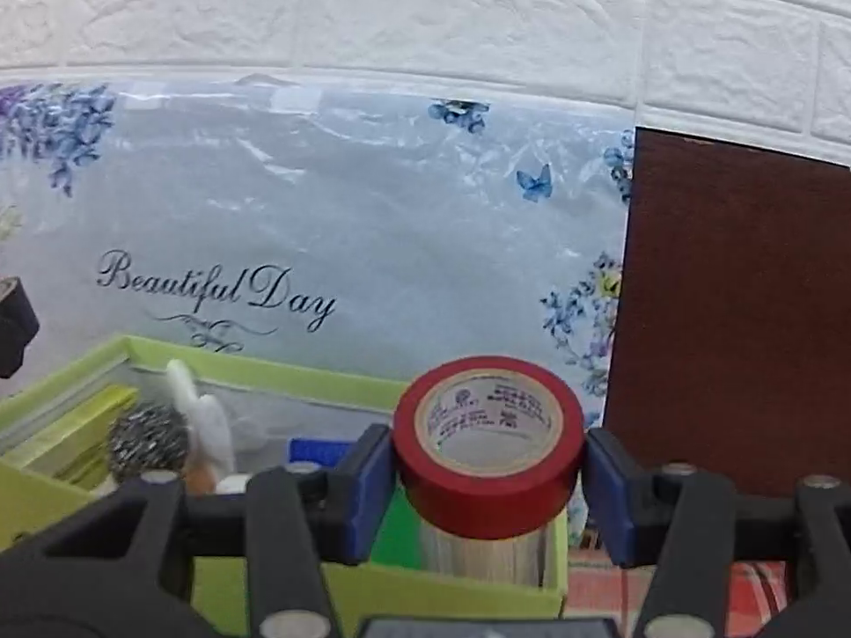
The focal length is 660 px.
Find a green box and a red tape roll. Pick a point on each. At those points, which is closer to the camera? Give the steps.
Green box: pixel (11, 500), depth ≈ 22.0 cm
Red tape roll: pixel (486, 432), depth ≈ 14.0 cm
Comparison: 14.0 < 22.0
Answer: red tape roll
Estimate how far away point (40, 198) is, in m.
0.369
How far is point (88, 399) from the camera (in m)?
0.324
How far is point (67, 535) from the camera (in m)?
0.068
